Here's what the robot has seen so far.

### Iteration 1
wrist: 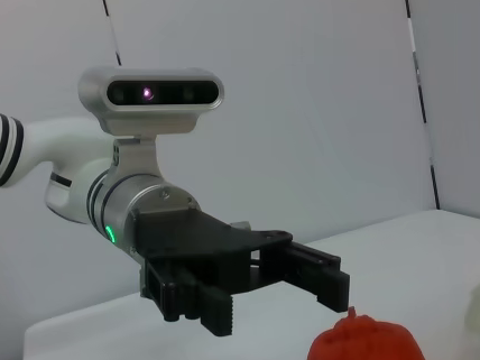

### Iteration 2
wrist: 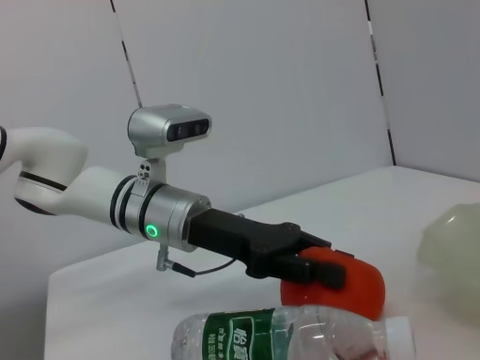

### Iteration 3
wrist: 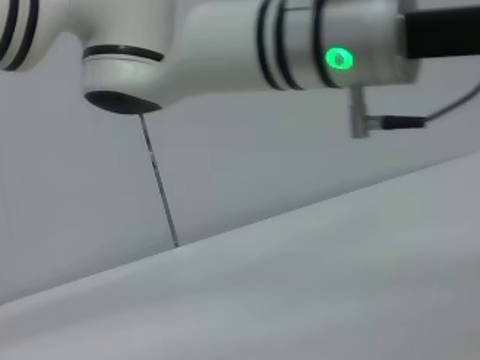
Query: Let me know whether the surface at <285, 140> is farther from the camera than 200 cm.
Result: no
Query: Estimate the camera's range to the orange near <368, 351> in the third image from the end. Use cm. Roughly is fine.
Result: 46
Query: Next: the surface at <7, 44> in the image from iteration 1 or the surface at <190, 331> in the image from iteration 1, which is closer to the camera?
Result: surface at <190, 331> in the image from iteration 1
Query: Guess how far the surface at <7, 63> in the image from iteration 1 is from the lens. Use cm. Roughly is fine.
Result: 82
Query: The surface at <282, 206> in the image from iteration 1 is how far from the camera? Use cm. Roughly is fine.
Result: 95
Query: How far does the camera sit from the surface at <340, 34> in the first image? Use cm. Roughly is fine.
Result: 93
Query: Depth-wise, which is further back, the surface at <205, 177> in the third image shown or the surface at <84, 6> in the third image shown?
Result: surface at <205, 177> in the third image shown
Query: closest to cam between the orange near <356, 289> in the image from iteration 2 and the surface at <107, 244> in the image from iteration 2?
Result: orange near <356, 289> in the image from iteration 2
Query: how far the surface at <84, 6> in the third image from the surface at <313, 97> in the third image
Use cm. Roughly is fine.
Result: 43
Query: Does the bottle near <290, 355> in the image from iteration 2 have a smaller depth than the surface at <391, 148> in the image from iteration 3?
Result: yes
